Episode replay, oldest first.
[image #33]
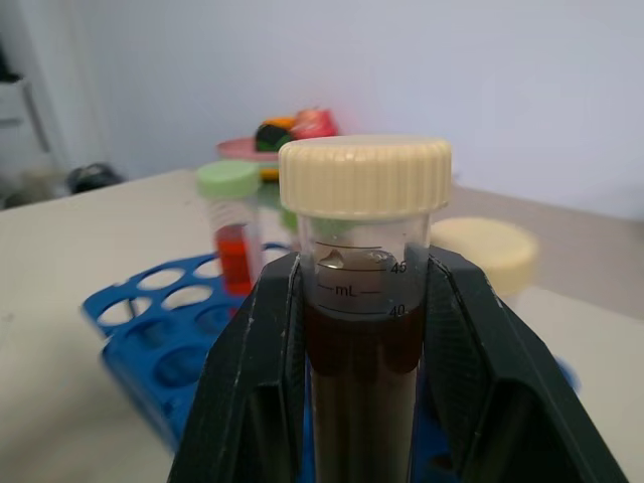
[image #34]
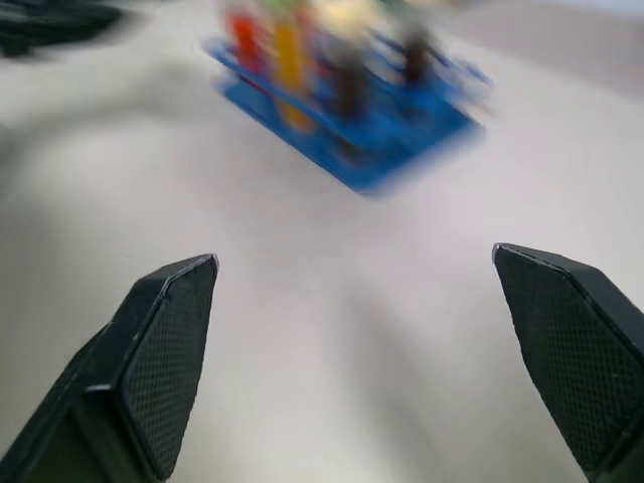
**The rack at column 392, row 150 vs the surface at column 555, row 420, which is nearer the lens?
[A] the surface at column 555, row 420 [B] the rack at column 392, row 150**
A

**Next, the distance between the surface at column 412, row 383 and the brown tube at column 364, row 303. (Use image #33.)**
26 mm

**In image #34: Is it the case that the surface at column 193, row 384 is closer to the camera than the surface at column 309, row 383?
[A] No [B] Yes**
B

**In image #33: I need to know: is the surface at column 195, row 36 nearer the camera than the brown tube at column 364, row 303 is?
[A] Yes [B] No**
B

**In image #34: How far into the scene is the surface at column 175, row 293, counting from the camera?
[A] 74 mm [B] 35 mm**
A

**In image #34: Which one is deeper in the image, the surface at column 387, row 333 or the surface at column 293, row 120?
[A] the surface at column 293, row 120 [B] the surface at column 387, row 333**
A

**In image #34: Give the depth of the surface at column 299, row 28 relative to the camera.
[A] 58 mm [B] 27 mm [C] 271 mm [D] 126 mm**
C

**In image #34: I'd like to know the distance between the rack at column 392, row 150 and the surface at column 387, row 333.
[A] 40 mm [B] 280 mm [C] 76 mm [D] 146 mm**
D

